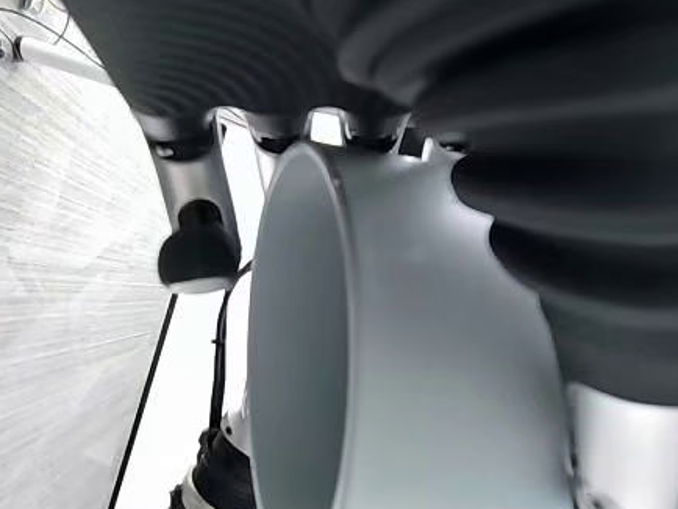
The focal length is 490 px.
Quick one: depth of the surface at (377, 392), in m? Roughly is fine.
0.08
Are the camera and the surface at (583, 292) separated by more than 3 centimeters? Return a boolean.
true
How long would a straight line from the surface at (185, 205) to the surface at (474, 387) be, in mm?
86
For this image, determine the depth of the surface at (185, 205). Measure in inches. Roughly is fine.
5
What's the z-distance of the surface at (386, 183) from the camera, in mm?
91
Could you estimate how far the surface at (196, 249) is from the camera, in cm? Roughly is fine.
13
